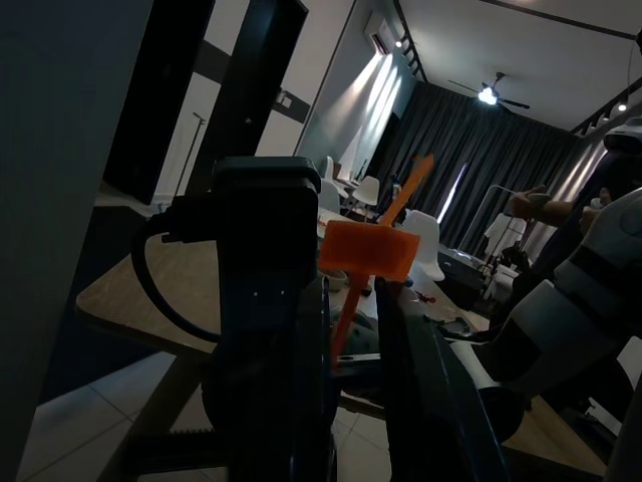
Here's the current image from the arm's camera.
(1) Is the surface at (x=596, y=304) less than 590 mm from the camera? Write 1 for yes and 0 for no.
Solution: 1
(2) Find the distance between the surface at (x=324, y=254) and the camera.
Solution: about 125 mm
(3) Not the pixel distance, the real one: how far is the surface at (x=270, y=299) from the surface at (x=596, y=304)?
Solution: about 228 mm
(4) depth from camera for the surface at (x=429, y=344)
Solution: about 77 mm
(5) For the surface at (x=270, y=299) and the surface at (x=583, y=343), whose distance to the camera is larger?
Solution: the surface at (x=583, y=343)
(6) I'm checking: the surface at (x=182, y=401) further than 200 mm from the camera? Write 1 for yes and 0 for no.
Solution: 1
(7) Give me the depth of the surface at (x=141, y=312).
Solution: about 418 mm
